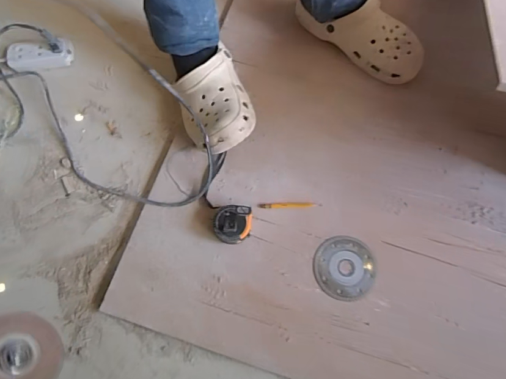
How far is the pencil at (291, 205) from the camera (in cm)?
58.1
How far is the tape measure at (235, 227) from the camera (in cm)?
55.7
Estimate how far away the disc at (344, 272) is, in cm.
54.8
